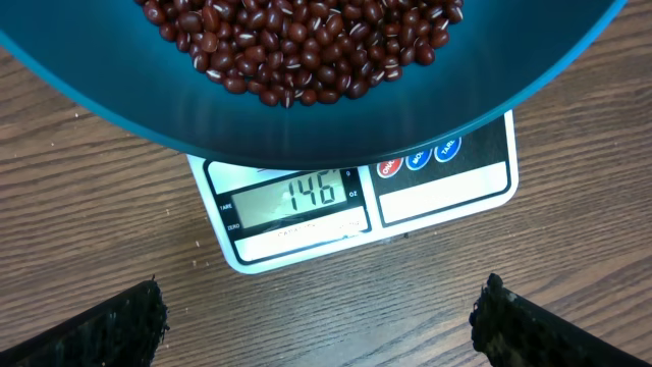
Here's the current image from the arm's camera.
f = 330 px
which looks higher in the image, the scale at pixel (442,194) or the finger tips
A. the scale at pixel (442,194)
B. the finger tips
A. the scale at pixel (442,194)

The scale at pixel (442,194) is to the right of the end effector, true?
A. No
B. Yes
B. Yes

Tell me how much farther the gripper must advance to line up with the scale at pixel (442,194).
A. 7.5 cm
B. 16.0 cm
A. 7.5 cm

